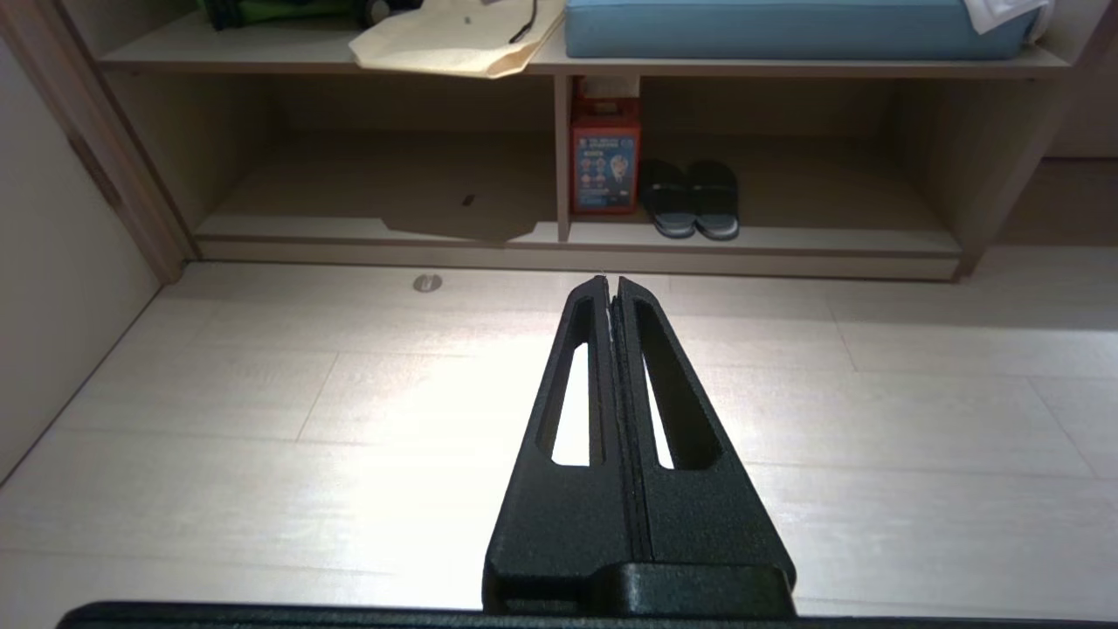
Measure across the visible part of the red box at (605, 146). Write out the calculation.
Real size: about 23.2 cm
Edges: (604, 213), (606, 99)
Apparent size = sqrt((606 - 604)^2 + (213 - 99)^2) = 114 px
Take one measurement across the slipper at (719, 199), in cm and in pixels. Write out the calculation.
Real size: about 10.4 cm
Edges: (691, 204), (737, 197)
Apparent size = sqrt((737 - 691)^2 + (204 - 197)^2) = 47 px
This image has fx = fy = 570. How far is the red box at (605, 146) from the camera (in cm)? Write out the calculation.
Distance from the camera = focal length * real size / apparent size = 570 * 23.2 / 114 = 116.0 cm
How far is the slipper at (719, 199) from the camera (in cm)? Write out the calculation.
Distance from the camera = focal length * real size / apparent size = 570 * 10.4 / 47 = 126.1 cm
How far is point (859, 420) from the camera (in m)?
0.913
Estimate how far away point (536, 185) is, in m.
1.309
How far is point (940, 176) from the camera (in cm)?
119.2
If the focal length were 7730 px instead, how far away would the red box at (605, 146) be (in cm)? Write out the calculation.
Distance from the camera = focal length * real size / apparent size = 7730 * 23.2 / 114 = 1573.1 cm
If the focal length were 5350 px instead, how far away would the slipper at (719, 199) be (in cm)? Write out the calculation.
Distance from the camera = focal length * real size / apparent size = 5350 * 10.4 / 47 = 1183.8 cm
